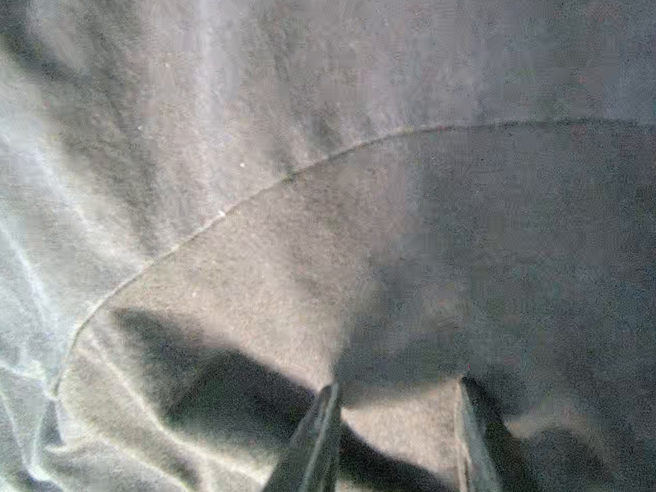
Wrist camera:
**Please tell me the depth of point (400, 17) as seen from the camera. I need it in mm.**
64

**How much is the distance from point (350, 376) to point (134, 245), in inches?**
3

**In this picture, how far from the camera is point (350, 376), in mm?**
97

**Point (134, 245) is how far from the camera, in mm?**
104

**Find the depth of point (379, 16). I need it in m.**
0.07

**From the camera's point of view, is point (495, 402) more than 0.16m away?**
No

